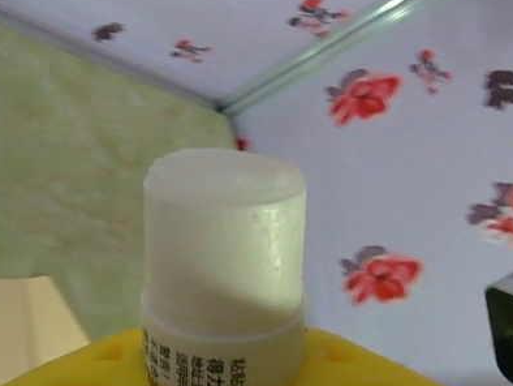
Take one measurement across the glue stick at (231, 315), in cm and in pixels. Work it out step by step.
Real size ≈ 2.4 cm
Opposite edges: (142, 314), (303, 316)
Size in pixels = √((303 − 142)² + (316 − 314)²) = 161 px
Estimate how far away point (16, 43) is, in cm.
54.5
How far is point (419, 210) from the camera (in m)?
0.735
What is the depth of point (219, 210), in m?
0.064
